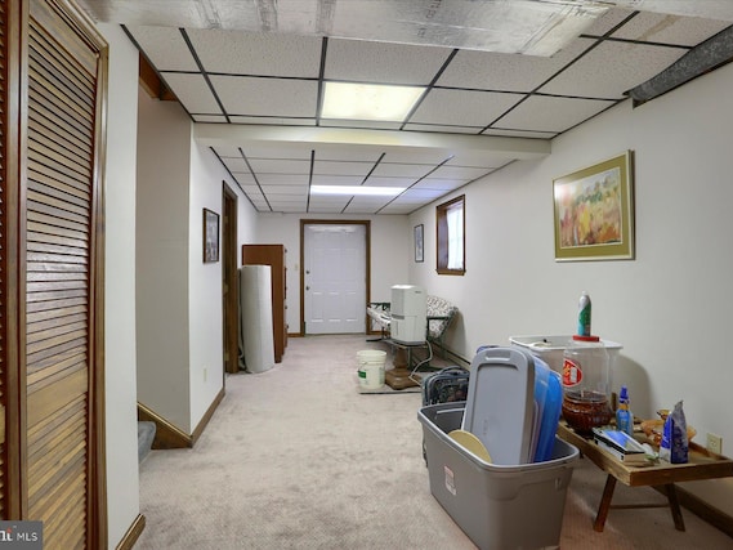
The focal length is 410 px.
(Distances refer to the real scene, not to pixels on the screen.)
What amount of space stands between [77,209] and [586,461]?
303 centimetres

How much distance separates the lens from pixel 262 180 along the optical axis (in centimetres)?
463

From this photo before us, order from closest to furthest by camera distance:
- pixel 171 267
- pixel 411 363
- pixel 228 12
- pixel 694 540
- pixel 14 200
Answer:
pixel 14 200
pixel 228 12
pixel 694 540
pixel 171 267
pixel 411 363

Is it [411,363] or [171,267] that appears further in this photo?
[411,363]

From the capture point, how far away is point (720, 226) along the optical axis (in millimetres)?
1942

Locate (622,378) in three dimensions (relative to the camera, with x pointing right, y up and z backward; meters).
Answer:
(1.57, -0.63, -2.54)

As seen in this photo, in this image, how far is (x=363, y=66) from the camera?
6.80 feet

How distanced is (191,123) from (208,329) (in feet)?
5.11

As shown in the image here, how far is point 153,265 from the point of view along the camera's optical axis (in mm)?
2763

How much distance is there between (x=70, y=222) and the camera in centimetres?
133

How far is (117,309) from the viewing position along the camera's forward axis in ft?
5.51

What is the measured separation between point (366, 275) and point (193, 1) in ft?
21.5

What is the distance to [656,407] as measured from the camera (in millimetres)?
2312

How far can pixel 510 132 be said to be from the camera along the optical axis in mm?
3125

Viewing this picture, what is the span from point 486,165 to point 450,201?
4.92 ft

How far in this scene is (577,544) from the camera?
1.83m

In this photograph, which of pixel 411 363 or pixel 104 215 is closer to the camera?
pixel 104 215

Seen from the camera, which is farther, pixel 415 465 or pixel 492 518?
pixel 415 465

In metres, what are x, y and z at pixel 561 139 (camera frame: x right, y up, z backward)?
(1.48, 1.03, -3.16)

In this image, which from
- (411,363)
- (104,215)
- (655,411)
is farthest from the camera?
(411,363)

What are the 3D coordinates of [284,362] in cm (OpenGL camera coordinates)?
(-109, -116, -549)

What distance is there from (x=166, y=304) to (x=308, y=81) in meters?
1.69

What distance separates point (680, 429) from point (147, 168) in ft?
10.9
